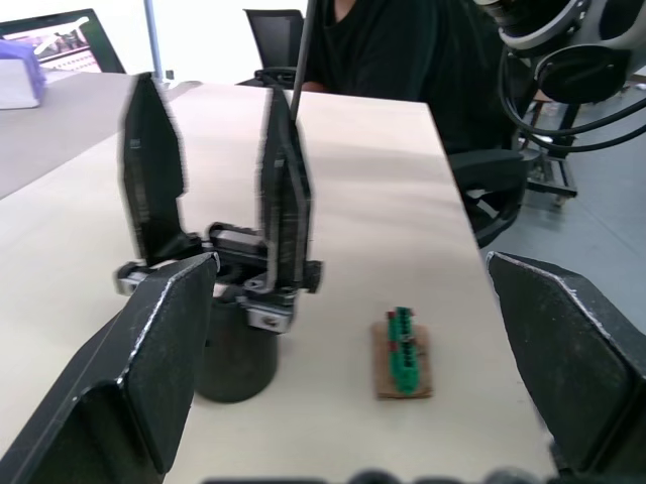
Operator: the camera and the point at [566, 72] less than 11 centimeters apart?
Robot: No
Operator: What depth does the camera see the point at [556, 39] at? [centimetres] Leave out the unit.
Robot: 25.5
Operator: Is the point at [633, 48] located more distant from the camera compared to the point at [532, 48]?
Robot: No
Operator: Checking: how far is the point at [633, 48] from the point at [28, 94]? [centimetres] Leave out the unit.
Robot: 63.7
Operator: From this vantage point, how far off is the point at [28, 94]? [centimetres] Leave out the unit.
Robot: 51.1
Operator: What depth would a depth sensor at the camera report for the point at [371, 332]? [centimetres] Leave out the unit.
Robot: 22.5
